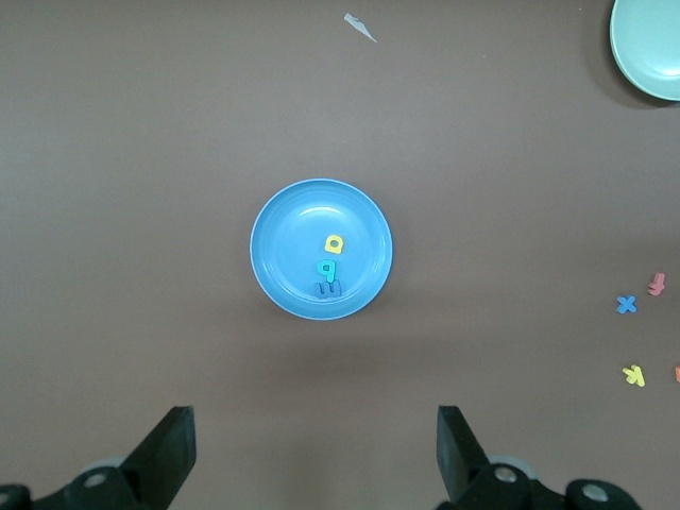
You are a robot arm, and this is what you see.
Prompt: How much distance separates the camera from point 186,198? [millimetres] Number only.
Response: 585

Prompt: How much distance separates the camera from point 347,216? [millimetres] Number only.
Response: 578

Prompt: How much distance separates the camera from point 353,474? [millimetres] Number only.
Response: 641

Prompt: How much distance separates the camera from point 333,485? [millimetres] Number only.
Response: 644

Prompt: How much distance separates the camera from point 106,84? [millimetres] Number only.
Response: 565

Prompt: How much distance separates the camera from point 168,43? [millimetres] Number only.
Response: 557

